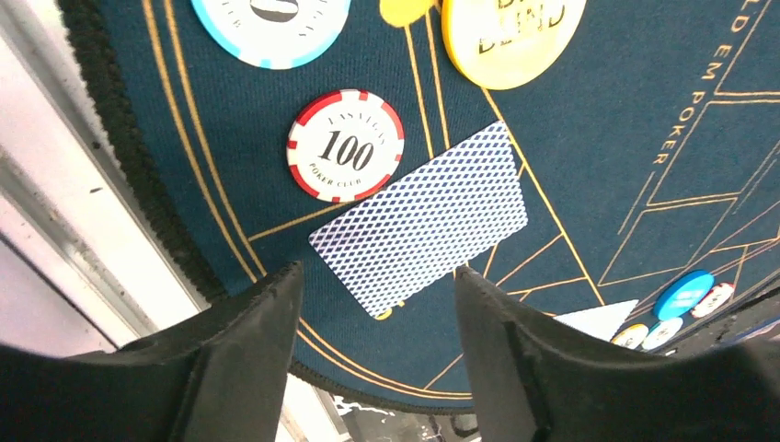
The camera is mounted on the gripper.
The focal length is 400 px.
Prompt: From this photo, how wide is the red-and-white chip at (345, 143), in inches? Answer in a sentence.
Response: From the image, the width of the red-and-white chip at (345, 143) is estimated at 1.6 in.

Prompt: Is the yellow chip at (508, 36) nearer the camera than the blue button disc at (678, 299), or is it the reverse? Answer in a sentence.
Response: In the comparison between the yellow chip at (508, 36) and the blue button disc at (678, 299), the closer to the camera is the yellow chip.

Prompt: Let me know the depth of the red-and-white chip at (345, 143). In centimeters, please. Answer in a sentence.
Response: The camera is separated from the red-and-white chip at (345, 143) by 13.1 cm.

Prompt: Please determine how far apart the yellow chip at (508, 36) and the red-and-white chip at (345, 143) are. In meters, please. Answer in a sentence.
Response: The straight-line distance between the yellow chip at (508, 36) and the red-and-white chip at (345, 143) is 0.062 m.

